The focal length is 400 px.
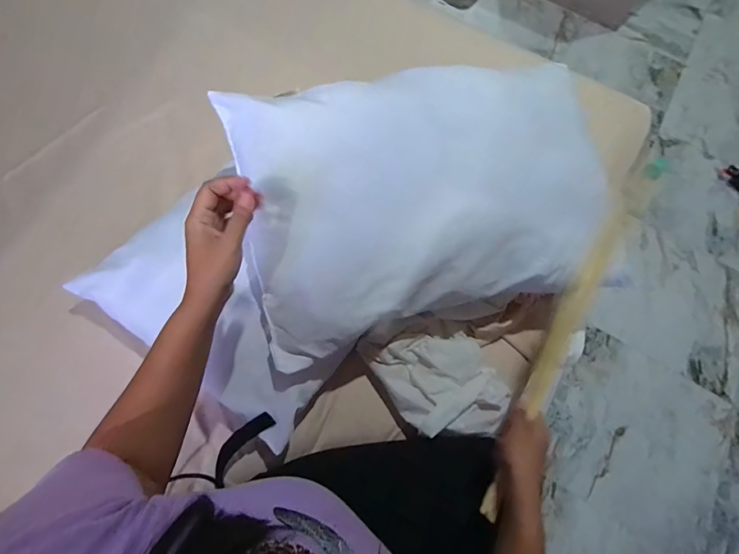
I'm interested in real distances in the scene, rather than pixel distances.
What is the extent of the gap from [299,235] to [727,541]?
4.672 feet

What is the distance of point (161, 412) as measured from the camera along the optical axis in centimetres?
41.3

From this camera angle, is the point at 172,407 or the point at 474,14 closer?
the point at 172,407

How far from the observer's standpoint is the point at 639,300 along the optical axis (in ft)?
4.302

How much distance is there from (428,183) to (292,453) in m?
0.471

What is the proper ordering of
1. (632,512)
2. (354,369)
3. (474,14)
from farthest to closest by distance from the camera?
1. (474,14)
2. (632,512)
3. (354,369)

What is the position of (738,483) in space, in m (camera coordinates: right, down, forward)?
(1.045, 0.585, 1.132)

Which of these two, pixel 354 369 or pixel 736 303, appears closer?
pixel 354 369

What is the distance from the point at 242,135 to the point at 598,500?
1.257m

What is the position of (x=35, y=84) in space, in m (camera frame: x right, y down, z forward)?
(-0.930, -0.534, 1.109)

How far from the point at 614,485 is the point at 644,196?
1035mm

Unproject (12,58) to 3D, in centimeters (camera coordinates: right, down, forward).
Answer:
(-93.8, -57.6, 104.8)

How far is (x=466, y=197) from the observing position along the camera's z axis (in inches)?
21.72

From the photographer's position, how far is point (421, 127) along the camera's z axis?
22.12 inches

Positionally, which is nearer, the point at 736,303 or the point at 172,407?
the point at 172,407

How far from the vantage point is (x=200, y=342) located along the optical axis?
1.401 ft

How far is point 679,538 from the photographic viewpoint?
1.064 metres

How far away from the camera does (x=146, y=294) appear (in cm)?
60.7

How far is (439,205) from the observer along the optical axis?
0.545m

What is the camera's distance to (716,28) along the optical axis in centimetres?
200.8

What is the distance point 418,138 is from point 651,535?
47.98 inches

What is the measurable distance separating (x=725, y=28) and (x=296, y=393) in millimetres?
2766

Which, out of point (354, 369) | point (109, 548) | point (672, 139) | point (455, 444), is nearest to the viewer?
point (109, 548)
